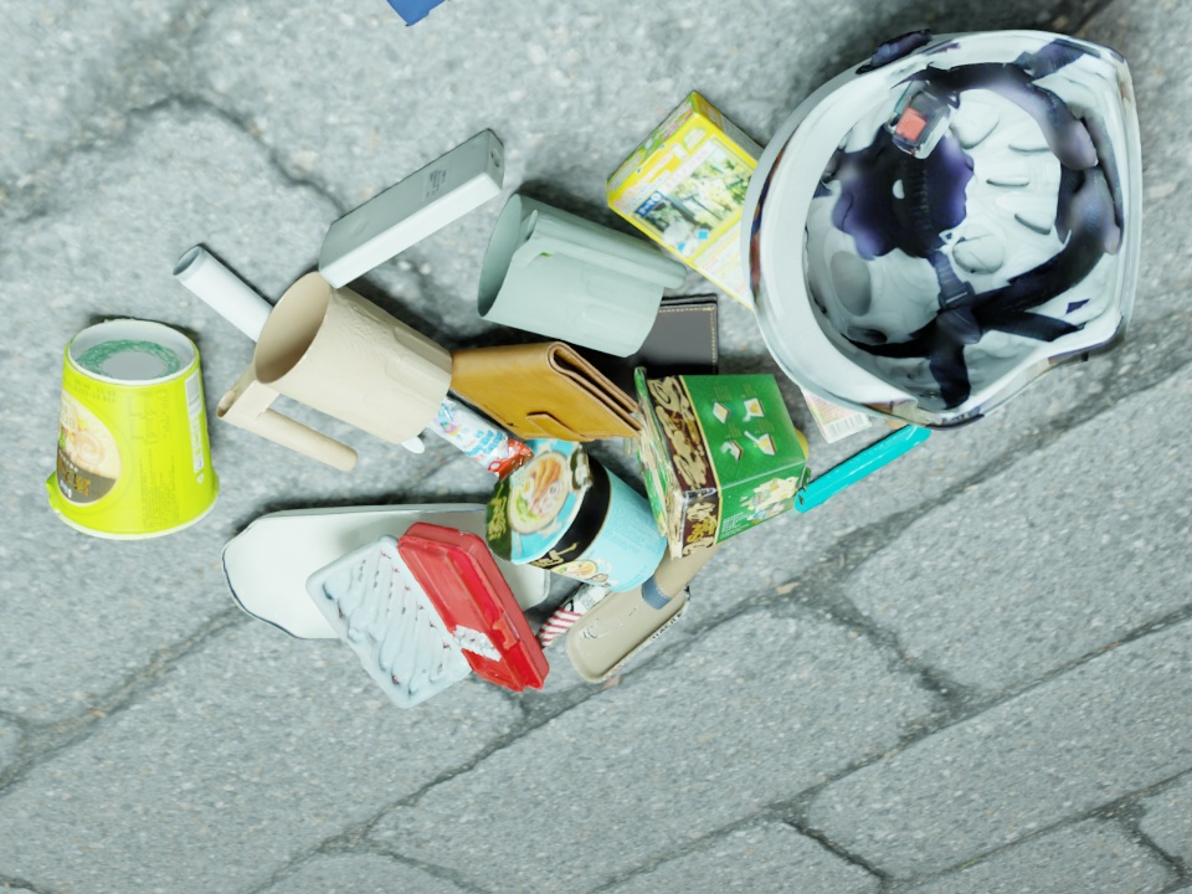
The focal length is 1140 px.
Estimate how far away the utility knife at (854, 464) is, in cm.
95.3
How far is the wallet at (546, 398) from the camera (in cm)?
82.0
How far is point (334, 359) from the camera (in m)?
0.74
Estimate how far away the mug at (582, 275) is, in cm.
73.4
